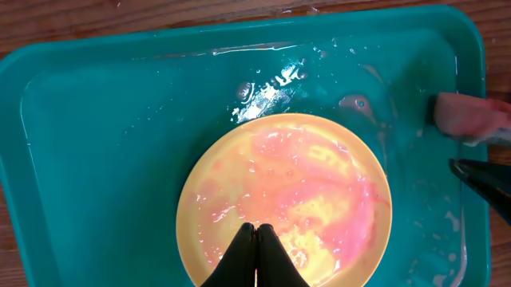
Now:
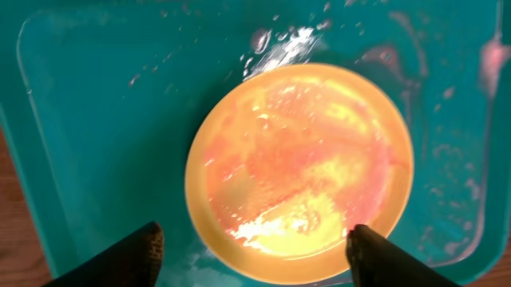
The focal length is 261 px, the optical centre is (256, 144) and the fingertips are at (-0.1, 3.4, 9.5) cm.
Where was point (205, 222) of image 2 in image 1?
[196, 265]
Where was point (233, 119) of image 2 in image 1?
[222, 163]
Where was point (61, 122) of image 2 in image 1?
[57, 170]
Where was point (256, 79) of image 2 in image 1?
[242, 126]
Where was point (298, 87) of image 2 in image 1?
[281, 132]
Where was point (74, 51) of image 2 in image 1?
[72, 105]
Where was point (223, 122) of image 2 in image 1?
[213, 166]
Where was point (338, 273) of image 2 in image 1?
out of view
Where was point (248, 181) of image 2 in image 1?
[238, 221]
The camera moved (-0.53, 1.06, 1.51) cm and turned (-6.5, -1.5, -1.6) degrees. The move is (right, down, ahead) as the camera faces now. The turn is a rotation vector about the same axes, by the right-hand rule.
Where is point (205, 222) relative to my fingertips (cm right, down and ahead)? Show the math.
In image 1: (196, 265)
Lens distortion: small
Without the rotation = (196, 265) rotated by (6.5, 1.5, 1.6) degrees = (203, 229)
Shift in y = 229 - 222 = 7 px, too small to triangulate
Estimated depth ≈ 21.8 cm
Right of the camera = (x - centre x) * depth / focal length = (205 - 256) * 21.8 / 261 = -4.3 cm
Down from the camera = (y - centre y) * depth / focal length = (222 - 144) * 21.8 / 261 = 6.5 cm
From the fingertips = (right, down, depth) - fingertips = (-4.3, 6.5, 21.8) - (-0.1, 3.4, 9.5) = (-4.2, 3.1, 12.3) cm
Would closing now pinch that exact spot? no
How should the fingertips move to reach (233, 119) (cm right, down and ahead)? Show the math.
In image 1: (222, 163)
Lens distortion: small, but the point shifts too little to triangulate reliably
Estimated depth ≈ 20.8 cm
Right of the camera = (x - centre x) * depth / focal length = (233 - 256) * 20.8 / 261 = -1.8 cm
Down from the camera = (y - centre y) * depth / focal length = (119 - 144) * 20.8 / 261 = -2.0 cm
From the fingertips = (right, down, depth) - fingertips = (-1.8, -2.0, 20.8) - (-0.1, 3.4, 9.5) = (-1.7, -5.4, 11.3) cm
Would closing now pinch that exact spot? no
